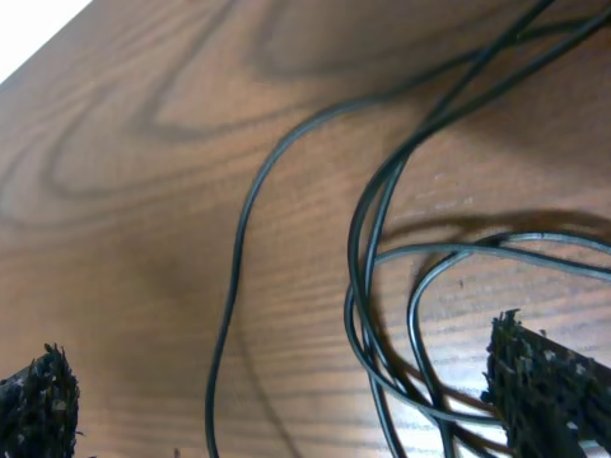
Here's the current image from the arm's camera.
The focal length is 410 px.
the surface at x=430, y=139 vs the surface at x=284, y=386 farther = The surface at x=284, y=386.
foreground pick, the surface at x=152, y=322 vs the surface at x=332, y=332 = The surface at x=332, y=332.
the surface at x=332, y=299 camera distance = 8.5 in.
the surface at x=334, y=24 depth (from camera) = 8.1 in.
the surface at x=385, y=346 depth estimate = 8.2 in.
